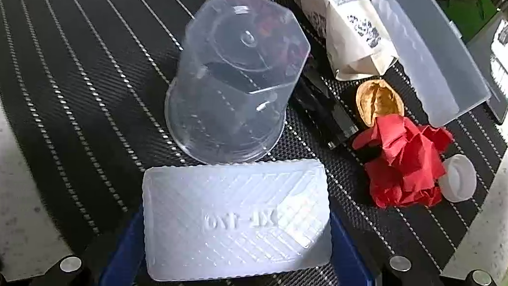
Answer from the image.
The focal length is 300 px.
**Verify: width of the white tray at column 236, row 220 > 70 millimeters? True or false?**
false

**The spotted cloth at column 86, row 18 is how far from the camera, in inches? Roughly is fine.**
about 7 inches

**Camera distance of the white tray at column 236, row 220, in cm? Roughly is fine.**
about 10 centimeters

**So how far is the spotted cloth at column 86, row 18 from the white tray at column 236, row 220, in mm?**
about 178 millimeters

